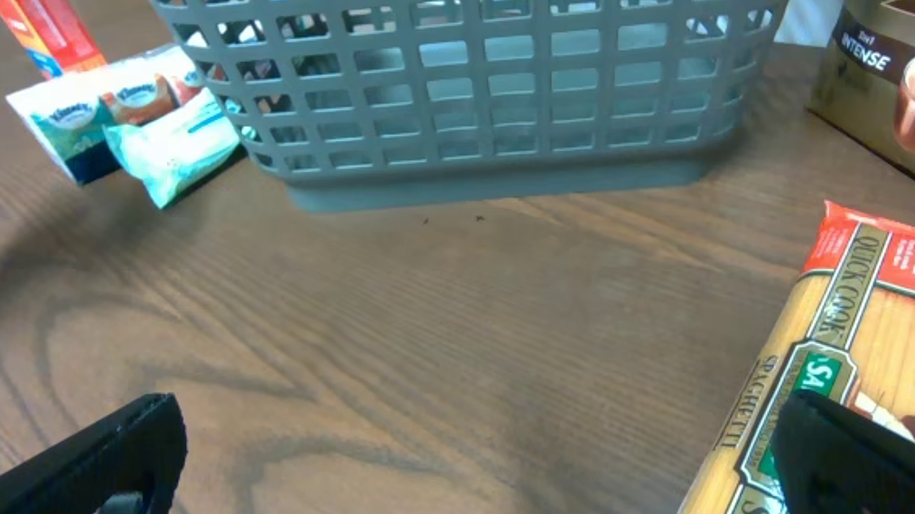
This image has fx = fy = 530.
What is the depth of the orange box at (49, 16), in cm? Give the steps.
True size ≈ 4.9 cm
Opposite edges: (18, 38), (68, 4)
Apparent size = √((68 − 18)² + (38 − 4)²) = 60 px
Depth = focal length × true size ÷ apparent size = 530 × 4.9 ÷ 60 = 43.3 cm
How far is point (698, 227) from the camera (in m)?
0.343
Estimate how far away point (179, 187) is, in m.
0.418
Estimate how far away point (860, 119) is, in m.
0.373
